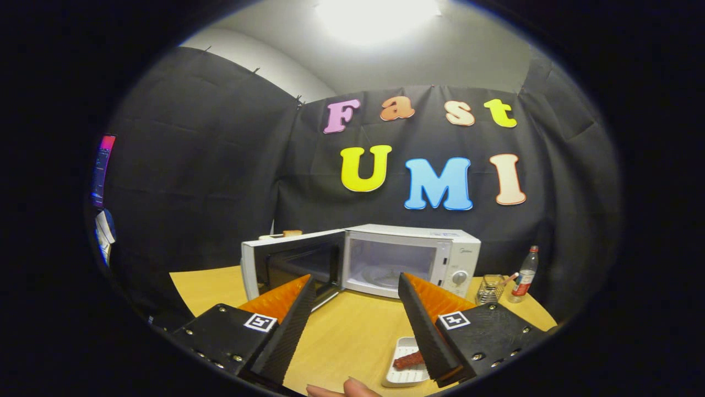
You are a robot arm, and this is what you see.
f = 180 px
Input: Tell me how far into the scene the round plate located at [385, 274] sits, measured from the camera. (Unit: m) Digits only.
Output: 0.609
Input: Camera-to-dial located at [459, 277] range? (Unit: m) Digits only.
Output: 0.366
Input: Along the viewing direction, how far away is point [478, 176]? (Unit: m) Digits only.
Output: 0.723
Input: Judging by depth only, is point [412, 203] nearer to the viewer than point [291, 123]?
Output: Yes.
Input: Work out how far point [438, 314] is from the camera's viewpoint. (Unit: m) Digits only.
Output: 0.075
